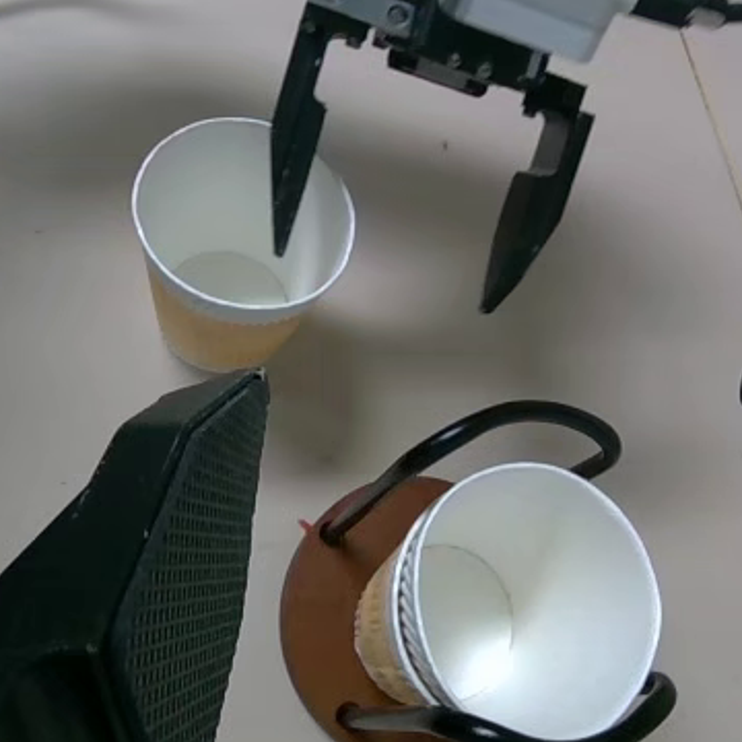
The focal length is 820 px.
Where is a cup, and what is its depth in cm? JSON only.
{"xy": [510, 613], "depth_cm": 32.6}
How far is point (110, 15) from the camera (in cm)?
38.7
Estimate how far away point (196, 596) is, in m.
0.076
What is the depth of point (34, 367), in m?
0.310
